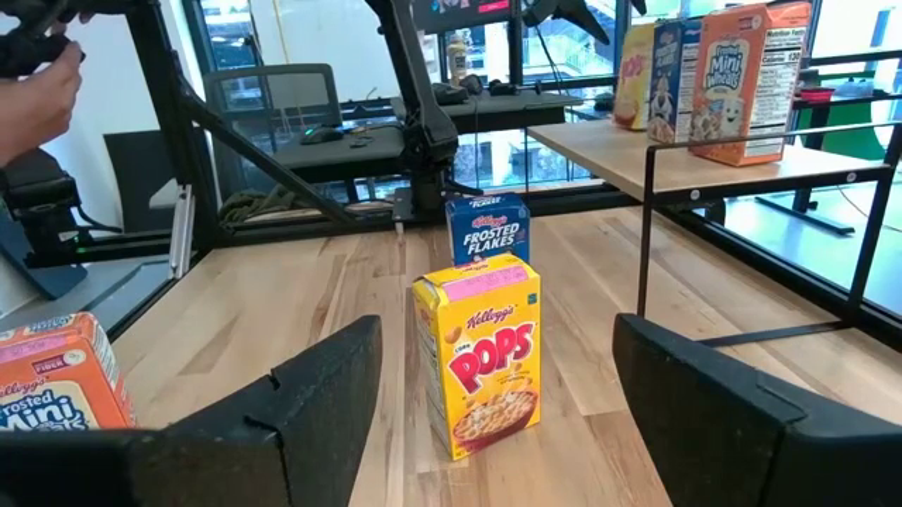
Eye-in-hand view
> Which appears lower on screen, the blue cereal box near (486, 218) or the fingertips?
The fingertips are lower in the photo.
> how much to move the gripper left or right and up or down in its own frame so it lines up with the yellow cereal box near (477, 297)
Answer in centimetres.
It's 0.1 cm left and 6.3 cm down in the gripper's frame.
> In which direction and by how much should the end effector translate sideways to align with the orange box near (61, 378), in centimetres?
23.6 cm left, approximately.
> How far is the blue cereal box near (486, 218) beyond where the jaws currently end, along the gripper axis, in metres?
The blue cereal box near (486, 218): 0.312 m.
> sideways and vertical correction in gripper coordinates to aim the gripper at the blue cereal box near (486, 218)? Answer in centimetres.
The sideways and vertical offset from the gripper's axis to the blue cereal box near (486, 218) is 1.4 cm right and 6.2 cm down.
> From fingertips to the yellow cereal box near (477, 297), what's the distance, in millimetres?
Looks like 162 mm.
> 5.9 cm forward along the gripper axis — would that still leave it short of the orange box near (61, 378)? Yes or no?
yes
